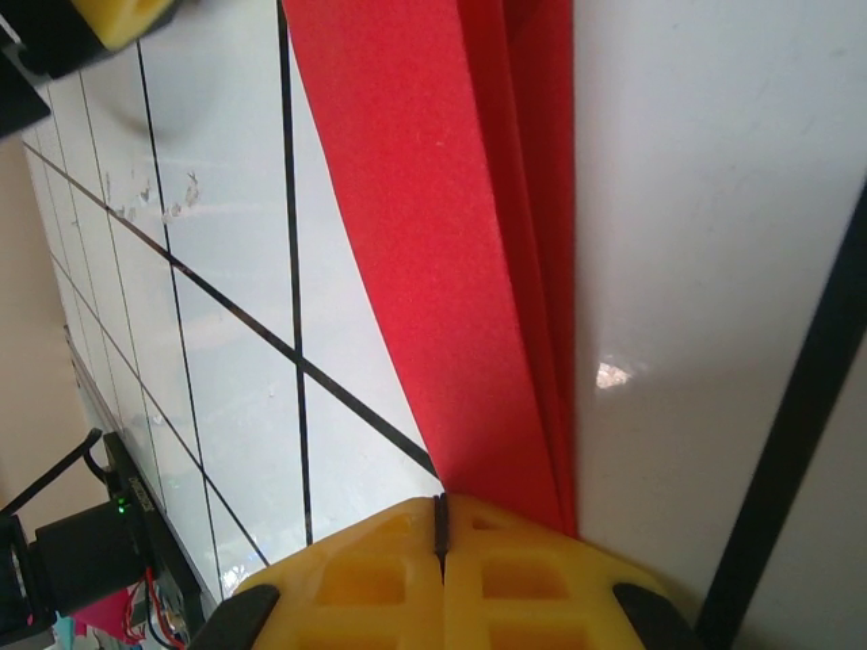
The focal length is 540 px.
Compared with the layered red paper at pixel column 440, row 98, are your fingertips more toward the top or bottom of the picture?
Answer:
bottom
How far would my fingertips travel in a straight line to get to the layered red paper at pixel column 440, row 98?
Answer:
approx 69 millimetres
